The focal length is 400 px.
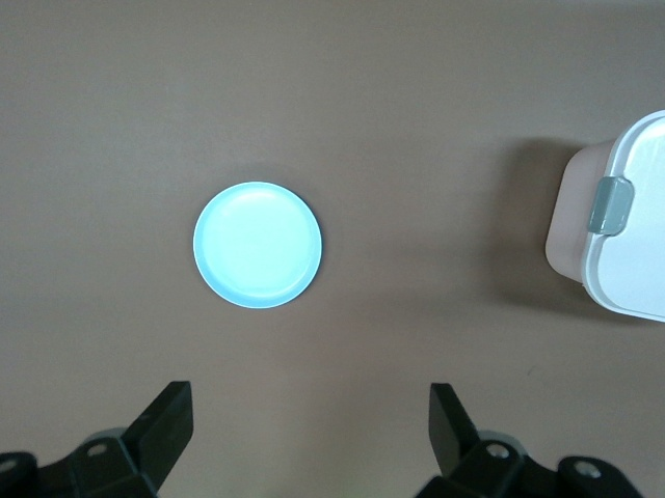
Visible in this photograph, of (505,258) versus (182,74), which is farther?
(505,258)

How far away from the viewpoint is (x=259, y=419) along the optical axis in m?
0.64

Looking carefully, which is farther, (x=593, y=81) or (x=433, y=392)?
(x=593, y=81)

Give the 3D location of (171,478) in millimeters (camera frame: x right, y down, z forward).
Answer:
(-267, 368, 651)

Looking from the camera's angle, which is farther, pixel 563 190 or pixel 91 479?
pixel 563 190

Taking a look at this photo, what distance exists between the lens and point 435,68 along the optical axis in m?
0.57

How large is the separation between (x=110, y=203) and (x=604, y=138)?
2.417 feet

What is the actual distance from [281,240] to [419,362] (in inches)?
11.39

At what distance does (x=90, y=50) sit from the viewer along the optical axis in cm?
55.5

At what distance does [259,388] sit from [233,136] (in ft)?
1.27

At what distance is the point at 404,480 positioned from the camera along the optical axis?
0.66 metres

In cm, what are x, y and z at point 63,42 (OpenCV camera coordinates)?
(-37.6, -29.3, 55.3)

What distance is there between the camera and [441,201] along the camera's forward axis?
1.972ft

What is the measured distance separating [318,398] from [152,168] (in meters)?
0.43

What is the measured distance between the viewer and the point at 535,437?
25.98 inches

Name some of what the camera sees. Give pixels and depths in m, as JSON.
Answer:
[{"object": "white box", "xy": [636, 244], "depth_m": 0.460}, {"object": "round blue plate", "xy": [258, 245], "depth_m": 0.599}]

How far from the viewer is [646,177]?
45.0cm

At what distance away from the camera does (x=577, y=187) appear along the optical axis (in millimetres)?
537
